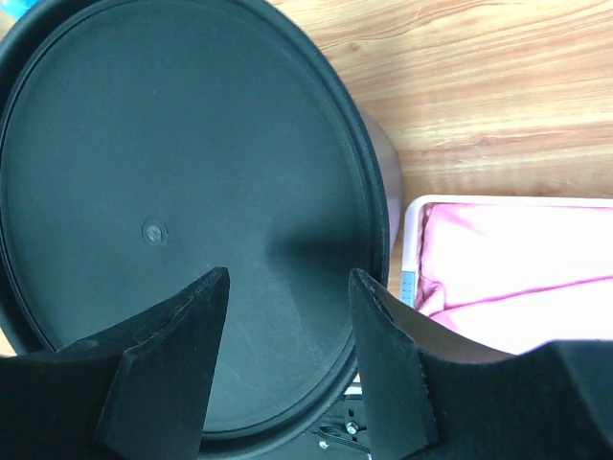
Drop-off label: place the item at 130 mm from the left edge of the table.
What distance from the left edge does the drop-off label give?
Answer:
The label gives 130 mm from the left edge of the table.
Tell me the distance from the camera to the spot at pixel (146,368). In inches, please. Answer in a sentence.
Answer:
It's 2.9 inches away.
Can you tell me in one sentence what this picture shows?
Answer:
A gripper with two black fingers is above a large, dark round object on a wood-grain surface, next to a white-rimmed tray or box with pink material in it.
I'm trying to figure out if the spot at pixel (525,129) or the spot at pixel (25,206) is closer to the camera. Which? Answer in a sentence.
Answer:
The spot at pixel (25,206) is closer to the camera.
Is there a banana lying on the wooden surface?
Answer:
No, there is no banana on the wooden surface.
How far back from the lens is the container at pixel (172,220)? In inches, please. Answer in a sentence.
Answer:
I'd estimate 7.5 inches.
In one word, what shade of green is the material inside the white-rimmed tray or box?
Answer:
Pink
